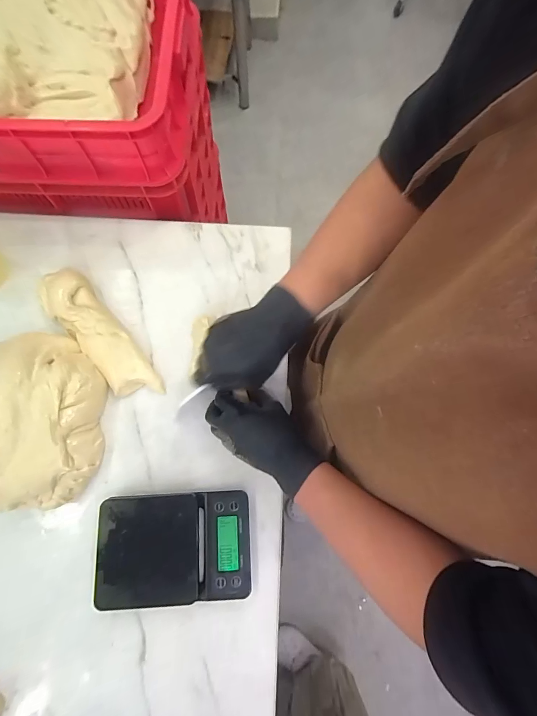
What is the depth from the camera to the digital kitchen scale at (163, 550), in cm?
44.9
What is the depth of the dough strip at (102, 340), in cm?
52.6
